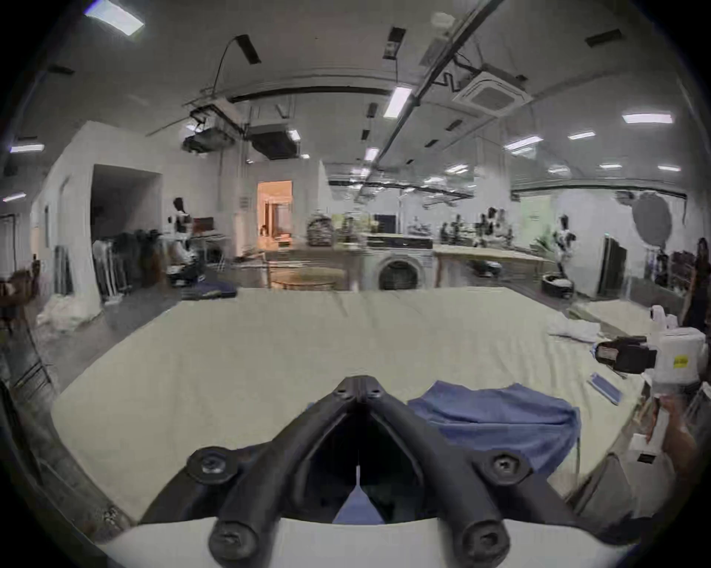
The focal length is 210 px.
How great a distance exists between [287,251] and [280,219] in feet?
17.856

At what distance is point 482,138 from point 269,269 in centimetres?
770.4

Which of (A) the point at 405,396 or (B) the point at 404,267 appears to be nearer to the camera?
(A) the point at 405,396

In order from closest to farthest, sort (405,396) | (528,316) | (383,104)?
(405,396)
(528,316)
(383,104)

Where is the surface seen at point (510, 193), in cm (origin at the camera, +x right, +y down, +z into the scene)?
(530.9, -311.8, 553.0)

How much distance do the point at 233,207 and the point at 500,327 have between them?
21.379 feet

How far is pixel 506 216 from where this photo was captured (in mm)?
5649

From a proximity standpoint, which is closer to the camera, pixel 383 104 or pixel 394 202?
pixel 383 104

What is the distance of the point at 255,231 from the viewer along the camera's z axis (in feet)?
19.998

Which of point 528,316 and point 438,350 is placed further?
point 528,316

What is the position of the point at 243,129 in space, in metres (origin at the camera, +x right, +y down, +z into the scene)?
(-3.092, -4.276, 4.228)

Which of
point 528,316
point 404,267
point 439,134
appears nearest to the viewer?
point 528,316

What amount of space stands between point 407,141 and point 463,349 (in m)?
9.504

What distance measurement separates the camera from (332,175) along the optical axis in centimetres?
779.2

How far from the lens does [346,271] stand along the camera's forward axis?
2090mm

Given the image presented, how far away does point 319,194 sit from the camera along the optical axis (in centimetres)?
628.2

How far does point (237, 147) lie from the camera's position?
4707mm

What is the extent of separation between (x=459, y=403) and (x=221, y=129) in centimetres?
665.6

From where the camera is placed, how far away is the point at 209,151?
4421 millimetres

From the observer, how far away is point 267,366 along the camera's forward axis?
488mm

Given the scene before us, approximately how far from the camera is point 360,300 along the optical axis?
0.992 m

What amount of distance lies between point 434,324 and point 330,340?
0.397 metres

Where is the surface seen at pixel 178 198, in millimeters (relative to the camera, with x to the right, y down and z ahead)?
(-3060, -1485, 2587)
